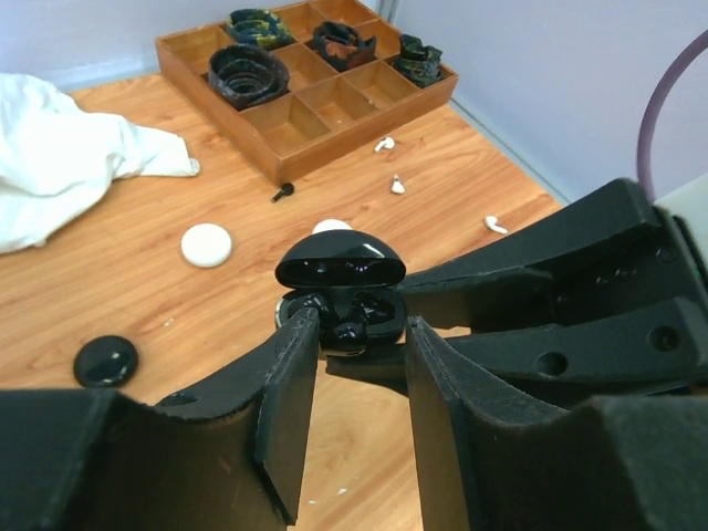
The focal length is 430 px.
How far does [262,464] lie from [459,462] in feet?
0.12

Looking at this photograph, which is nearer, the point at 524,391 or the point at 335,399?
the point at 524,391

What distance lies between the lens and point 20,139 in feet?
1.36

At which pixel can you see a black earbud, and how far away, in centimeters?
(352,331), 15.2 centimeters

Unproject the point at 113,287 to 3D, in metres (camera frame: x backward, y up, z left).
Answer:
(-0.412, -0.017, 0.238)

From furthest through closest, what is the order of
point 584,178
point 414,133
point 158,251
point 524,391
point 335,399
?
point 584,178 → point 414,133 → point 158,251 → point 335,399 → point 524,391

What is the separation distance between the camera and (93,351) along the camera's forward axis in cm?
35.9

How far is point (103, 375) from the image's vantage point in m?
0.35

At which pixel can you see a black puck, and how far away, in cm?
(105, 361), 35.6 cm

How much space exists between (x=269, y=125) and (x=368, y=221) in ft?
0.61

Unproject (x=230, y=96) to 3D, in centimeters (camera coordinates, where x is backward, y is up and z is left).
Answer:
(-50.4, 20.3, 15.3)

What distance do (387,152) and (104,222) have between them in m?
0.36

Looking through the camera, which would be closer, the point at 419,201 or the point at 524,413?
the point at 524,413

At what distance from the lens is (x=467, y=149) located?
0.64 metres

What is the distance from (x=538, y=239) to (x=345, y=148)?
44.2 centimetres

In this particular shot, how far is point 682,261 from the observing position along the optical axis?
0.455 feet

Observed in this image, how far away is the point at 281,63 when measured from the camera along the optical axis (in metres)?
0.53

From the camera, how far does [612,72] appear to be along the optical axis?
0.58 meters

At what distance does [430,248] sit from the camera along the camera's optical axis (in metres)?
0.52
